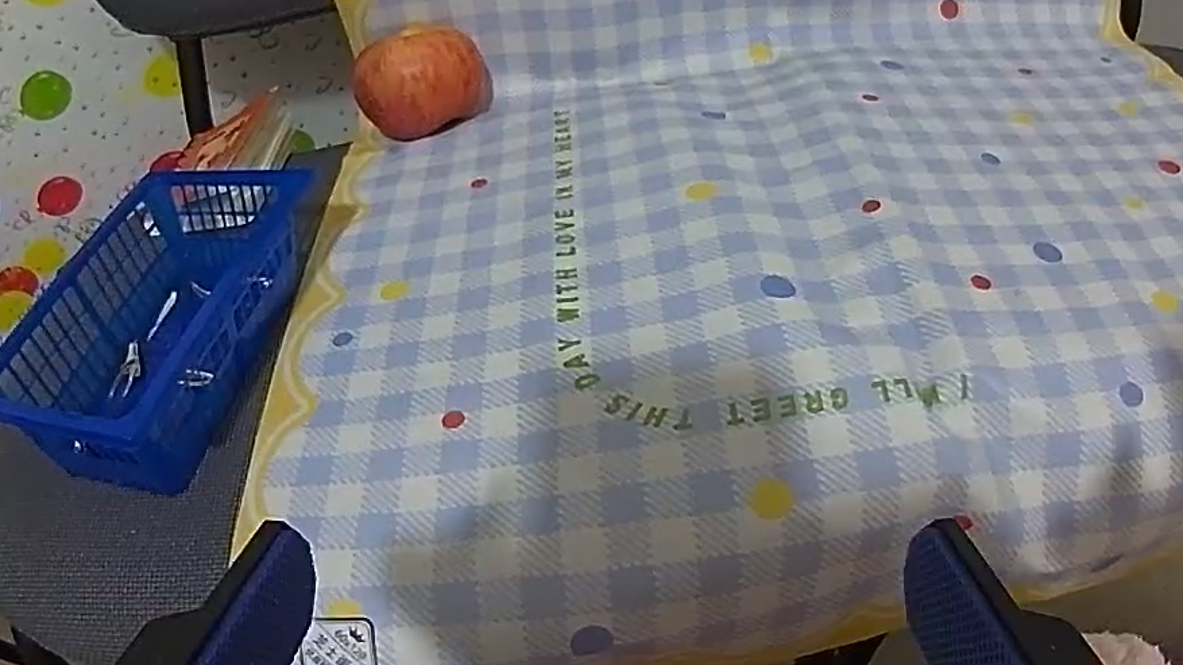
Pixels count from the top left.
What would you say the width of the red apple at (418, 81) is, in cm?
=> 8.3 cm
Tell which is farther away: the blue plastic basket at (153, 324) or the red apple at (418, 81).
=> the red apple
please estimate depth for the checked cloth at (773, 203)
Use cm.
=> 39.2 cm
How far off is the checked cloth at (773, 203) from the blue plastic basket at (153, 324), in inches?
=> 12.6 in
